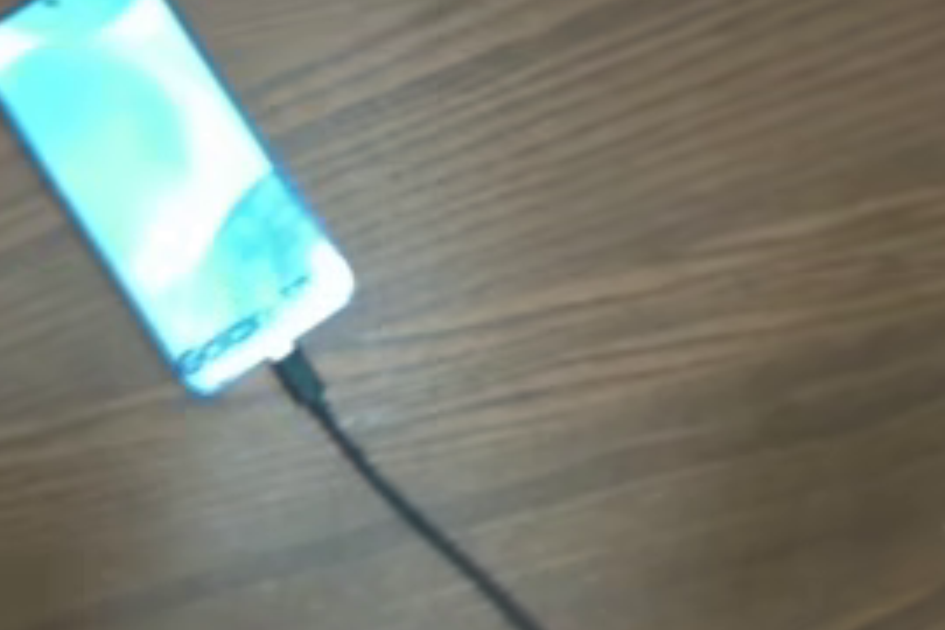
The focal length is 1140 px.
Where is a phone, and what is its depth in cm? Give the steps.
Location: (180, 197)
Endpoints: (83, 225), (243, 119)
Apparent size = sqrt((243 - 83)^2 + (225 - 119)^2) = 192 px
True size: about 7.2 cm
Depth = focal length * true size / apparent size = 1140 * 7.2 / 192 = 42.8 cm
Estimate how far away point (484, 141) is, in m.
0.450
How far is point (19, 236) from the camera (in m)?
0.425
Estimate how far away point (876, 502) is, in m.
0.473
